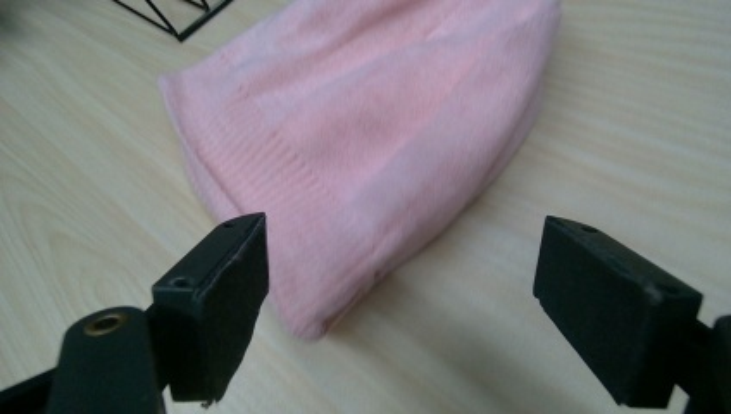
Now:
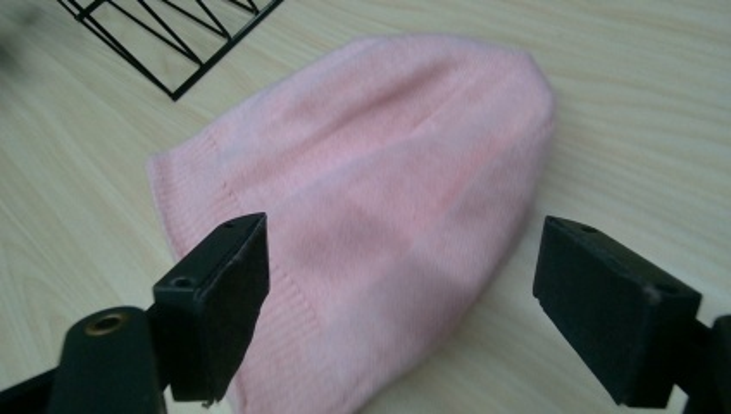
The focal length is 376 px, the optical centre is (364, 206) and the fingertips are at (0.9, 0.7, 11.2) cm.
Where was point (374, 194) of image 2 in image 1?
[392, 85]
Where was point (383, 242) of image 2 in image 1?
[400, 128]
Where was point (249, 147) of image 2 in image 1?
[264, 56]
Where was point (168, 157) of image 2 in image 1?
[179, 76]
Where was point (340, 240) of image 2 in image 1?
[359, 127]
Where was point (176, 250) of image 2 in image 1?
[191, 149]
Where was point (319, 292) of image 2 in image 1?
[338, 180]
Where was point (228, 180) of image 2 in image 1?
[244, 83]
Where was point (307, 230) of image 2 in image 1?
[326, 119]
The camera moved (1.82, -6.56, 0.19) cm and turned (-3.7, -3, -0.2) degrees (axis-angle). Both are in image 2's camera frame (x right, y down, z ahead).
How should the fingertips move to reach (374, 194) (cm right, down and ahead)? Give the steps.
Match in image 1: (392, 85)
Lens distortion: small
With the camera's turn undone = (392, 85) rotated by (3.7, 3, 0.2) degrees = (413, 57)
Disparity in y = 57 - 194 = -137 px
Pixels from centre = 57 - 206 = -149 px
Depth = (focal length × move down - pixels from centre × move ahead) / disparity = (376 × (-6.56) - (-149) × 0.19) / (-137) = (-2466.56 - (-28.31)) / (-137) = -2438.25 / (-137) = 17.8 cm
Right of the camera = (x - centre x) × depth / focal length = (374 - 364) × 17.8 / 376 = 0.5 cm
Down from the camera = (y - centre y) × depth / focal length = (194 - 206) × 17.8 / 376 = -0.6 cm
From the fingertips = (right, down, depth) - fingertips = (0.5, -0.6, 17.8) - (0.9, 0.7, 11.2) = (-0.4, -1.3, 6.6) cm
Would closing now pinch that exact spot? no
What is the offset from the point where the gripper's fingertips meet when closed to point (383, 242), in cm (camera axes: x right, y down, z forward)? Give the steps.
Match in image 1: (400, 128)
Lens distortion: small
With the camera's turn undone = (400, 128) rotated by (3.7, 3, 0.2) degrees = (421, 102)
Disparity in y = 102 - 242 = -140 px
Pixels from centre = 102 - 206 = -104 px
Depth = (focal length × move down - pixels from centre × move ahead) / disparity = (376 × (-6.56) - (-104) × 0.19) / (-140) = (-2466.56 - (-19.76)) / (-140) = -2446.8 / (-140) = 17.5 cm
Right of the camera = (x - centre x) × depth / focal length = (383 - 364) × 17.5 / 376 = 0.9 cm
Down from the camera = (y - centre y) × depth / focal length = (242 - 206) × 17.5 / 376 = 1.7 cm
From the fingertips = (right, down, depth) - fingertips = (0.9, 1.7, 17.5) - (0.9, 0.7, 11.2) = (0.0, 1.0, 6.3) cm
Would closing now pinch that exact spot? no
